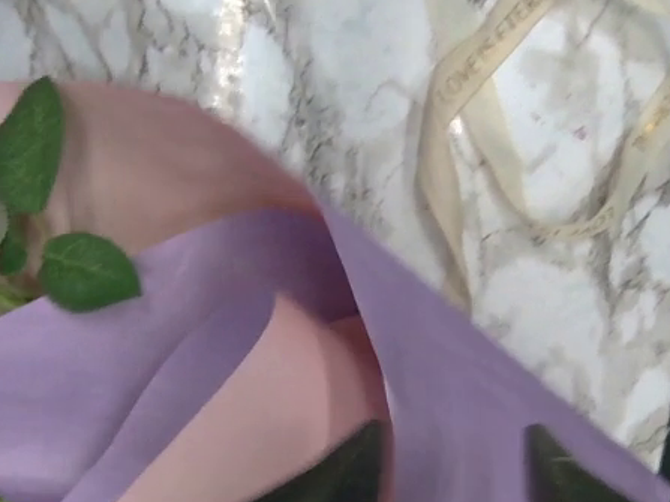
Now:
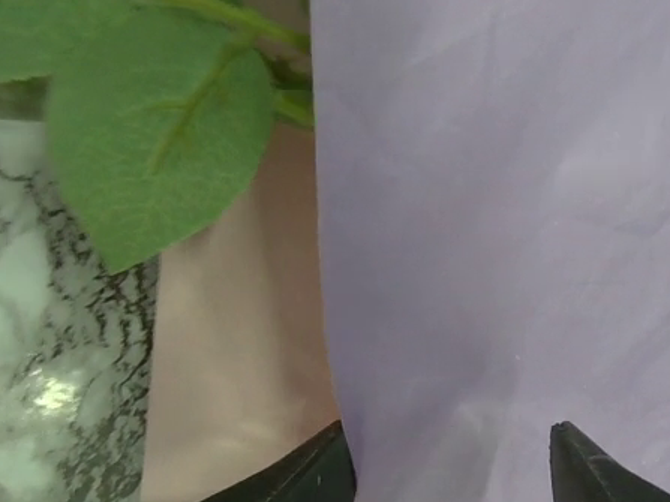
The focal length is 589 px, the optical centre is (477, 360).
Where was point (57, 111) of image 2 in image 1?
out of view
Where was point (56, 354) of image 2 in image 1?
out of view
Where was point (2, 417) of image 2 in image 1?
out of view
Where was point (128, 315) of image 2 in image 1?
out of view
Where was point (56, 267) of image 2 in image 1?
out of view
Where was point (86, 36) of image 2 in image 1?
out of view
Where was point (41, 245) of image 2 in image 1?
out of view
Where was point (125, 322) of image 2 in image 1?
out of view
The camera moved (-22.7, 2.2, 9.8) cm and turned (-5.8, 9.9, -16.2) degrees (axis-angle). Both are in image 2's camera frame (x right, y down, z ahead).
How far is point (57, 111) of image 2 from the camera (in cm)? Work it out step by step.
Same point in image 1: out of view, so can't triangulate
Depth by eye ≈ 8.4 cm
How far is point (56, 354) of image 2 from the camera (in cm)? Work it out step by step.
Same point in image 1: out of view, so can't triangulate
Depth by eye ≈ 13.2 cm
